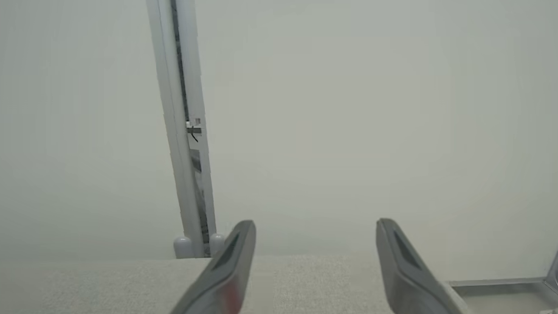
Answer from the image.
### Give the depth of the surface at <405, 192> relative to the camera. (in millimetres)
Roughly 673 mm

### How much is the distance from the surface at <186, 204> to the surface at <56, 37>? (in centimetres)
Roughly 37.3 cm

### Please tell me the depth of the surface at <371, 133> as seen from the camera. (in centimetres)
Roughly 64.0 cm

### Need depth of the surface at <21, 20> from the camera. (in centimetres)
Roughly 58.2 cm

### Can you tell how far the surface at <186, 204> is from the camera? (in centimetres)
Roughly 67.2 cm

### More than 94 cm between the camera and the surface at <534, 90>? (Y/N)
N

